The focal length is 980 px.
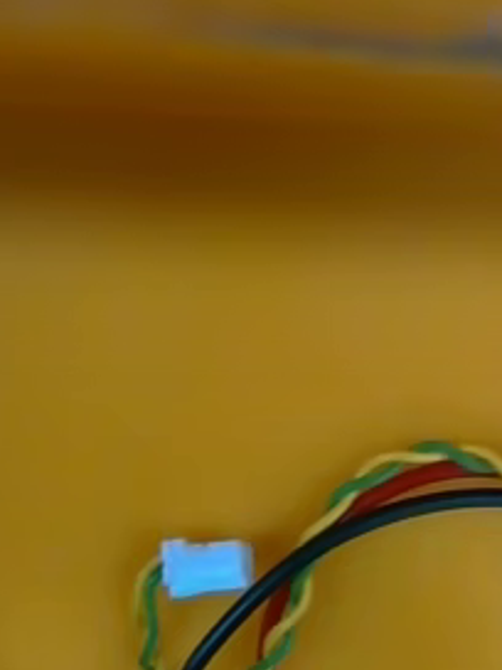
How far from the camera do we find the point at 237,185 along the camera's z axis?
0.093m

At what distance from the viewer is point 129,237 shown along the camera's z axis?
94mm

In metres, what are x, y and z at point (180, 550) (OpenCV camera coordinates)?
(-0.007, 0.022, 0.099)

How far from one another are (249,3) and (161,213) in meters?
0.021

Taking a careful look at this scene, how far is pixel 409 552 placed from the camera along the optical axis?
102 mm

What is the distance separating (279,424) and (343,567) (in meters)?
0.018

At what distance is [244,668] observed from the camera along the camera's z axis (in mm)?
105

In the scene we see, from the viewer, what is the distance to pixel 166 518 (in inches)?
3.99

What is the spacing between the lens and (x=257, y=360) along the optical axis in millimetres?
97

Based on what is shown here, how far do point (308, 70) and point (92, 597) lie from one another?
5.8 cm

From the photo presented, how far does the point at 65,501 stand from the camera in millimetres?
101

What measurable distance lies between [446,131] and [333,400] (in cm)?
2.8

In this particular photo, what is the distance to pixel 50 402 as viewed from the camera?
0.322 feet

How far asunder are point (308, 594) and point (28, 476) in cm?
3.2

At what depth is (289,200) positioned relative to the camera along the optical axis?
93mm

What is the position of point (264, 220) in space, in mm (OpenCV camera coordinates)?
(1, -11, 94)

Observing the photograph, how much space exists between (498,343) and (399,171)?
0.78 inches

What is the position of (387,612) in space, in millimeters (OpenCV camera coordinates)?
(15, 30, 104)
